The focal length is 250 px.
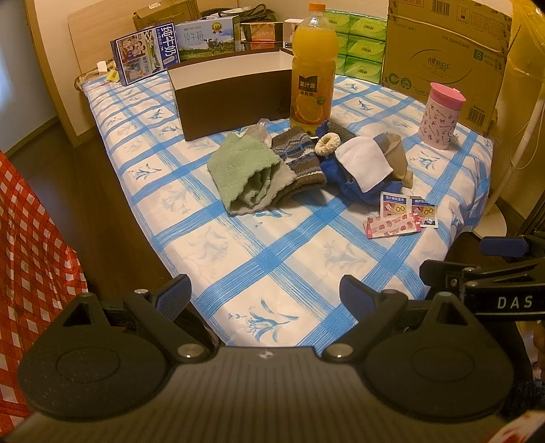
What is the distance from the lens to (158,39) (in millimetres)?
826

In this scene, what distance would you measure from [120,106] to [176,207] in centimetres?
59.0

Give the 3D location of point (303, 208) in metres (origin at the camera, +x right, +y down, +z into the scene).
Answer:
(0.054, -0.011, 0.364)

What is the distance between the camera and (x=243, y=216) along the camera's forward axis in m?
0.359

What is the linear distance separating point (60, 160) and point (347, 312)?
2140mm

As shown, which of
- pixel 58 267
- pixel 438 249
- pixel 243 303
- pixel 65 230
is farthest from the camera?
pixel 65 230

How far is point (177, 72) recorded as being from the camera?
1.899 ft

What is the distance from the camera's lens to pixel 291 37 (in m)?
0.804

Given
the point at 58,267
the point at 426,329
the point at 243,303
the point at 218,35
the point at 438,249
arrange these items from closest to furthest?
the point at 426,329
the point at 243,303
the point at 438,249
the point at 58,267
the point at 218,35

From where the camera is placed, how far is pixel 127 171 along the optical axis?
447 mm

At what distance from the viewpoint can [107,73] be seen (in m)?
1.080

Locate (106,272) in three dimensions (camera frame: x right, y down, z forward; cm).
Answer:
(-64.3, 22.7, 86.5)

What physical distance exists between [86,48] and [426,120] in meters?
1.867

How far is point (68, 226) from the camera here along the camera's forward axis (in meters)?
1.042

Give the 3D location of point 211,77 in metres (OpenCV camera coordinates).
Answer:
(-0.155, -0.391, 0.632)

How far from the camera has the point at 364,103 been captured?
2.030ft

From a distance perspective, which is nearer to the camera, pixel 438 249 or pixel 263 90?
pixel 438 249

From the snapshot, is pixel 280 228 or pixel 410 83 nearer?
pixel 280 228

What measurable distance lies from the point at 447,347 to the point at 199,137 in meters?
0.532

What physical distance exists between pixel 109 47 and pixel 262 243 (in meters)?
1.764

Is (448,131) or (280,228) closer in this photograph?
(280,228)

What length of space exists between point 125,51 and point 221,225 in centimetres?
94.0

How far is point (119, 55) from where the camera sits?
747mm
